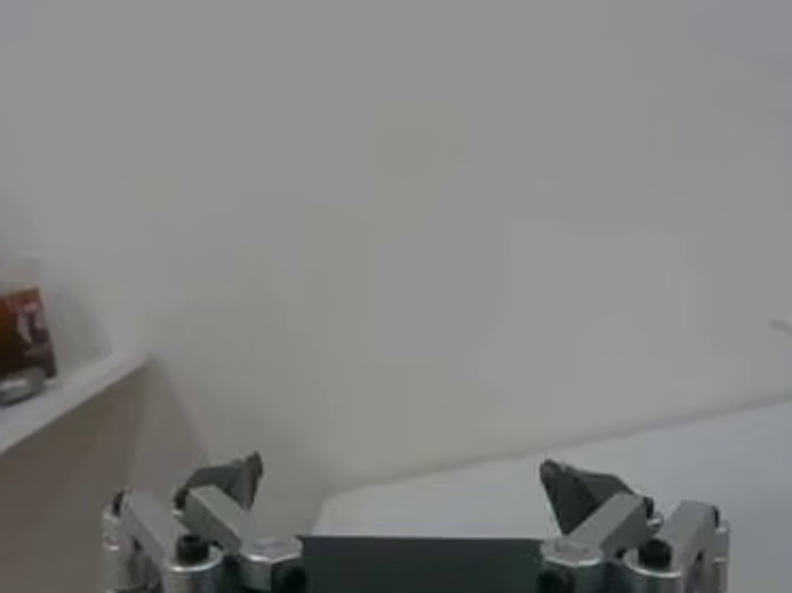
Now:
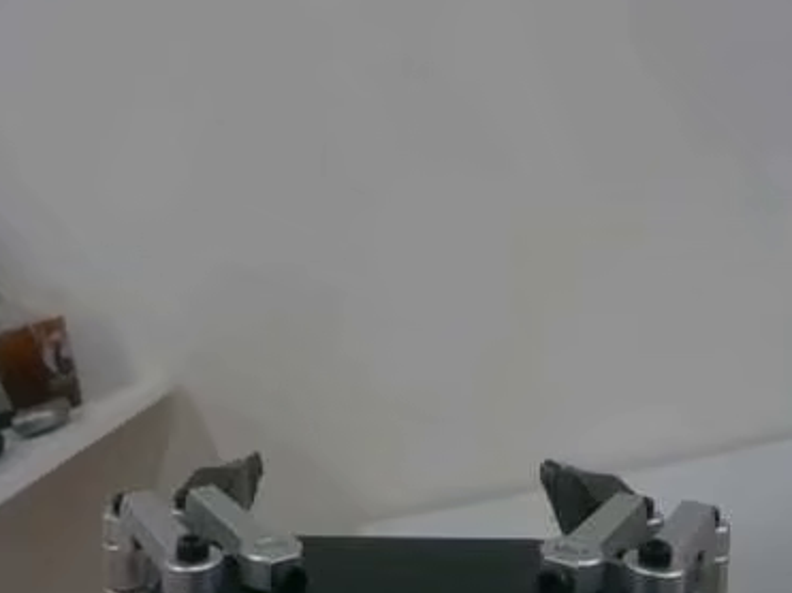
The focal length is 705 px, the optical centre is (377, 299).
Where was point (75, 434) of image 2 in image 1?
[50, 402]
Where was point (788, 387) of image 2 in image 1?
[743, 360]
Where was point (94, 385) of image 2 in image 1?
[69, 355]
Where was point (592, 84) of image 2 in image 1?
[560, 63]
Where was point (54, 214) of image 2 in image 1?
[28, 186]
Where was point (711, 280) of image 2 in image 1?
[672, 257]
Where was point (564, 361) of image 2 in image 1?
[530, 335]
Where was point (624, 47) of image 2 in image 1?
[592, 28]
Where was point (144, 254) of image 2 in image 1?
[118, 227]
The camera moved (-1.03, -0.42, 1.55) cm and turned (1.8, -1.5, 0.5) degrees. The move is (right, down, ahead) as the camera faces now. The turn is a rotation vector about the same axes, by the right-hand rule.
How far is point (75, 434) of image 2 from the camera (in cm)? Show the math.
Same point in image 1: (50, 402)
Lens distortion: small
With the camera's turn undone = (50, 402) rotated by (-1.8, 1.5, -0.5) degrees = (72, 426)
Disparity in y = 426 − 434 = -8 px, too small to triangulate
Estimated depth ≈ 61.5 cm
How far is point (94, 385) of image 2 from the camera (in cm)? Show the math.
Same point in image 1: (69, 355)
Lens distortion: small
With the camera's turn undone = (69, 355) rotated by (-1.8, 1.5, -0.5) degrees = (90, 379)
Disparity in y = 379 − 385 = -6 px, too small to triangulate
Estimated depth ≈ 80.1 cm
